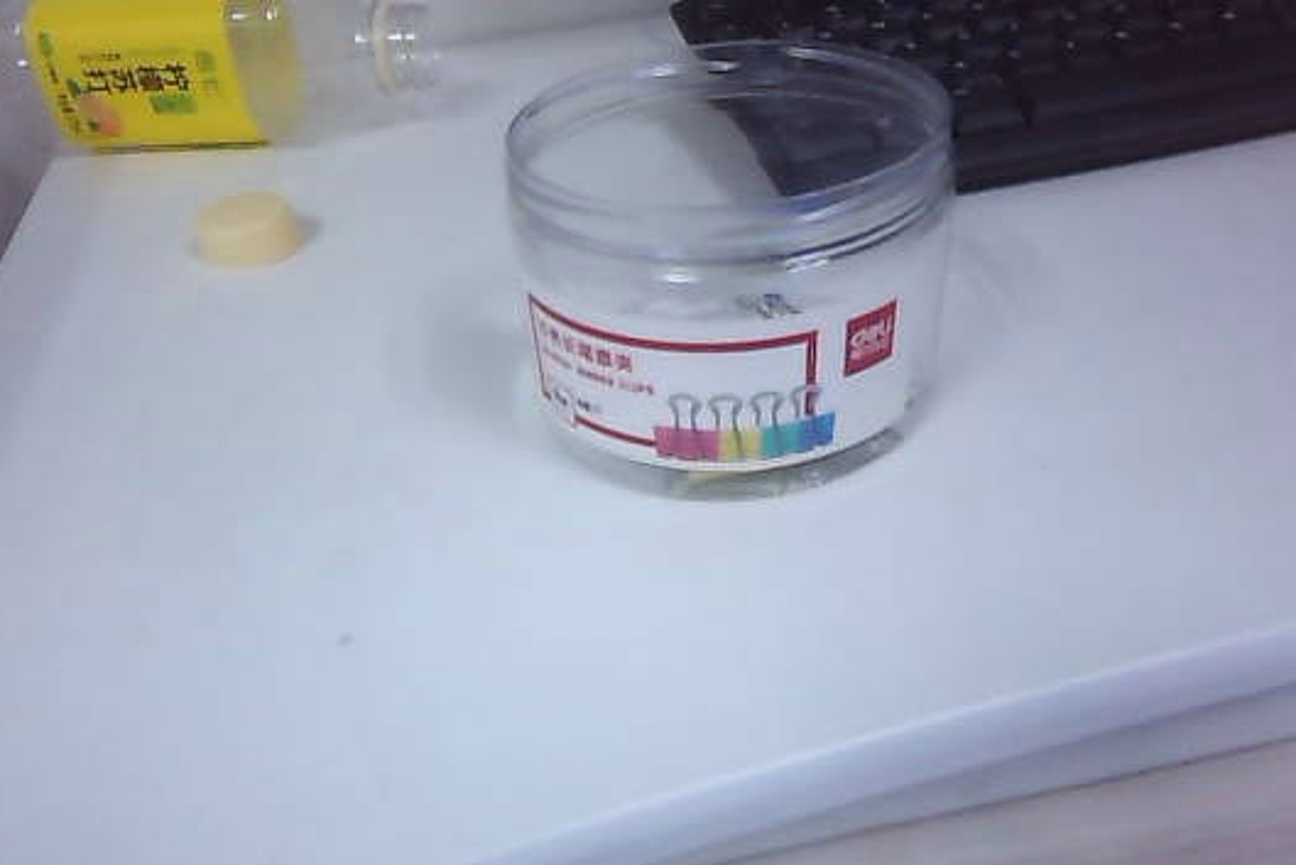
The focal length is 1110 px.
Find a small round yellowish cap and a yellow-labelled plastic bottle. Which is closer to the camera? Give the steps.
Small round yellowish cap: at (251, 226), depth ≈ 36.9 cm
Yellow-labelled plastic bottle: at (126, 72), depth ≈ 43.2 cm
Compare the depths: 36.9 < 43.2
Closer to the camera: small round yellowish cap
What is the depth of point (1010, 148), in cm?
34.7
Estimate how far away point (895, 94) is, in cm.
25.6
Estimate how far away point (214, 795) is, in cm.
20.7
